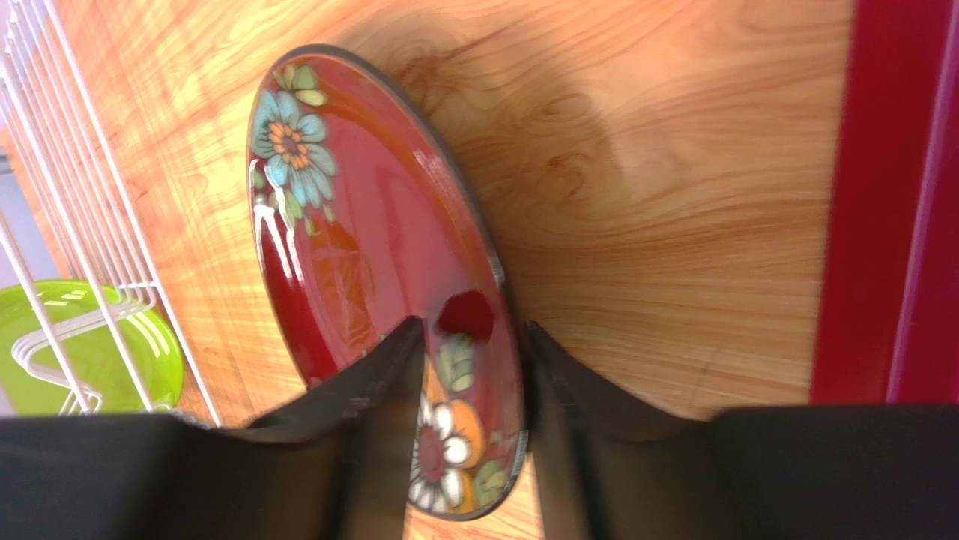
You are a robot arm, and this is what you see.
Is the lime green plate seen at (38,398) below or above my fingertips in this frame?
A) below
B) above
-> A)
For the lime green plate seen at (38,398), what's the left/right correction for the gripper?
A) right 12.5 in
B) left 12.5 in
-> B)
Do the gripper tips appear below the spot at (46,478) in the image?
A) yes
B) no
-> B)
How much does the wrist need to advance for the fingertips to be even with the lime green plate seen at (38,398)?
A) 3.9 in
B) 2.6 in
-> B)
